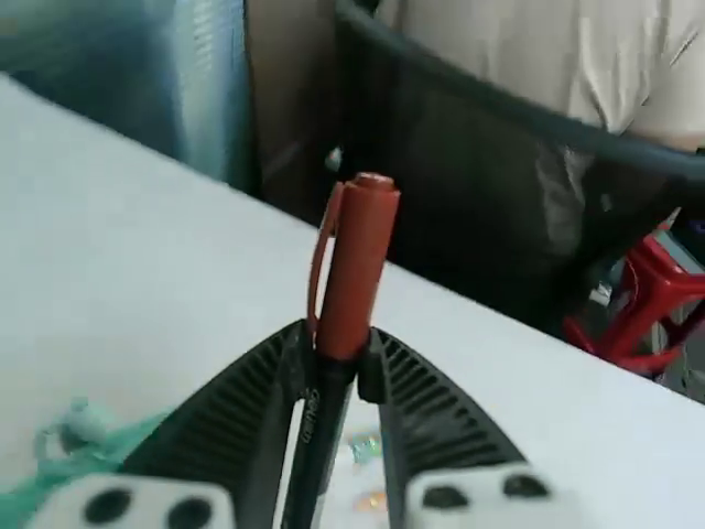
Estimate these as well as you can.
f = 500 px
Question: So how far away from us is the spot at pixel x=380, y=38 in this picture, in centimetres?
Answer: It's roughly 54.9 centimetres from the lens.

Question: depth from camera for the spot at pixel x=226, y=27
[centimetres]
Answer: It's 104.0 centimetres away.

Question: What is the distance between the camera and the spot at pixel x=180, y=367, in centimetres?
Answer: That's 43.6 centimetres.

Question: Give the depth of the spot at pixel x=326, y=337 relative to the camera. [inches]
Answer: Approximately 5.5 inches.

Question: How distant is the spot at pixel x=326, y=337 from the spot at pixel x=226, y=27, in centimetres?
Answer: My estimate is 107.3 centimetres.

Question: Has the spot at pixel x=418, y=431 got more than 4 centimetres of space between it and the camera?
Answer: Yep

